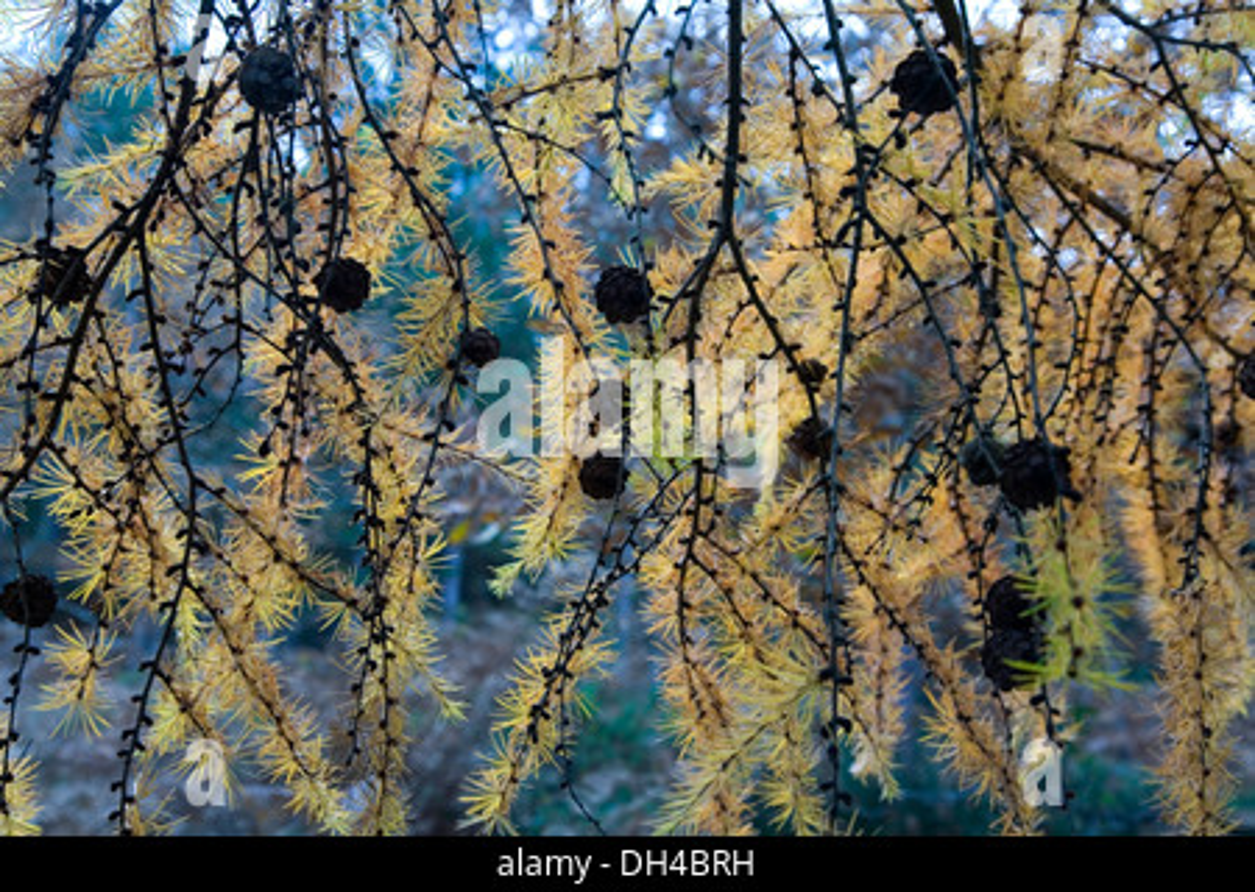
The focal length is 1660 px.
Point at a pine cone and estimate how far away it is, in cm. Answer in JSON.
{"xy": [1036, 475], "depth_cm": 63.3}
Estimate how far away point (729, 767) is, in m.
0.79
